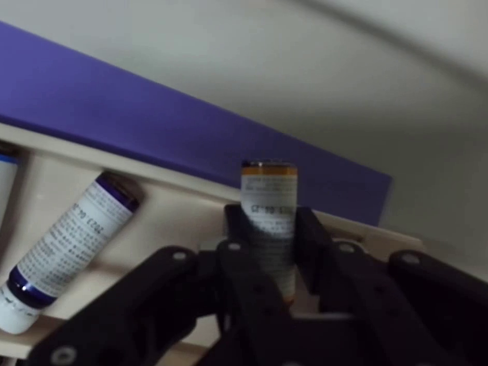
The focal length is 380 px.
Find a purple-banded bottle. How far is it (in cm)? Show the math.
Location: (84, 229)
Endpoints: (43, 235), (82, 270)
Apparent size = sqrt((82 - 43)^2 + (270 - 235)^2) = 52 px
Actual size: about 2.3 cm
Distance = focal length * actual size / apparent size = 380 * 2.3 / 52 = 16.8 cm
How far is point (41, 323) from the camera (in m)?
0.178
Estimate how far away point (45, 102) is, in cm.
18.7
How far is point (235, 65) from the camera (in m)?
0.207
